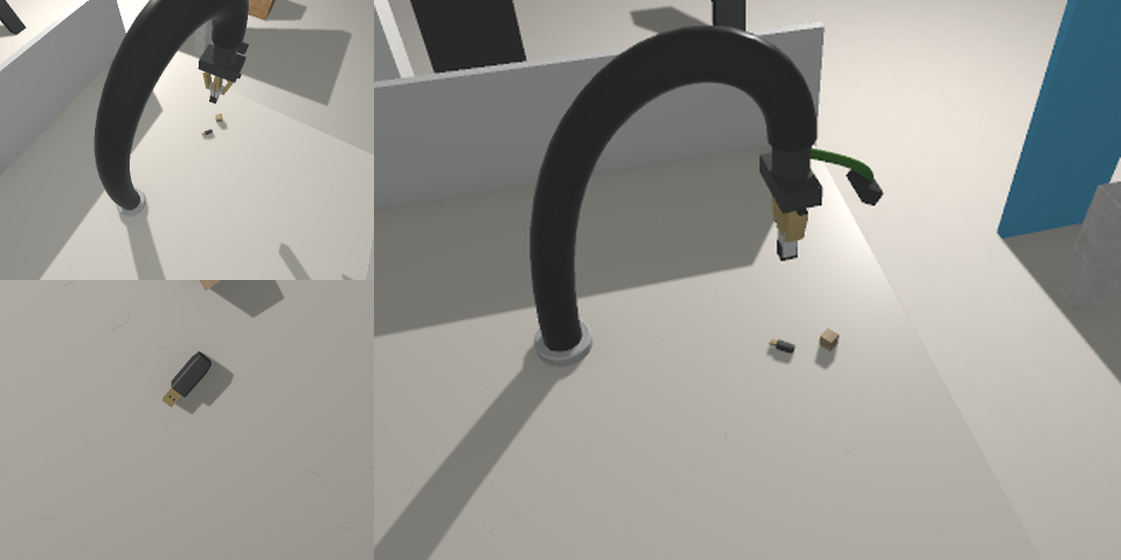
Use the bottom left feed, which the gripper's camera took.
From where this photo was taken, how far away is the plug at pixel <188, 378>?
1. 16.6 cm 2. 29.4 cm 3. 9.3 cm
2
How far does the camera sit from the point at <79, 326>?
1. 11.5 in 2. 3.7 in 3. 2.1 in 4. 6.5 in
1
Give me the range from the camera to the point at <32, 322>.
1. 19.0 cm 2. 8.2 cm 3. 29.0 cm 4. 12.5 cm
3
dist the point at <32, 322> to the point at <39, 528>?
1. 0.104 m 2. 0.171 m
2
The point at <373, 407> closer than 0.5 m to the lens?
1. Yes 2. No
1
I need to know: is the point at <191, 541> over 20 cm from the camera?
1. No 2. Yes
2
